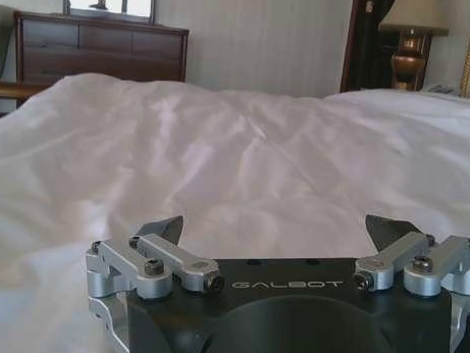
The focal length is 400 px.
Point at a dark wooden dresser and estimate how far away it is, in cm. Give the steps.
Position in the image: (58, 45)
Endpoints: (16, 47), (185, 57)
Span in pixels = √((185 - 16)² + (57 - 47)²) = 169 px
True span ≈ 114.0 cm
Distance = focal length · true span / span in pixels = 400 · 114.0 / 169 = 269.8 cm
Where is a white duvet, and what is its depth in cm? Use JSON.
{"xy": [270, 177], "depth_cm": 55.1}
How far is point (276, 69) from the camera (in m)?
3.770
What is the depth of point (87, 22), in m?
2.793
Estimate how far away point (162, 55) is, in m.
2.978
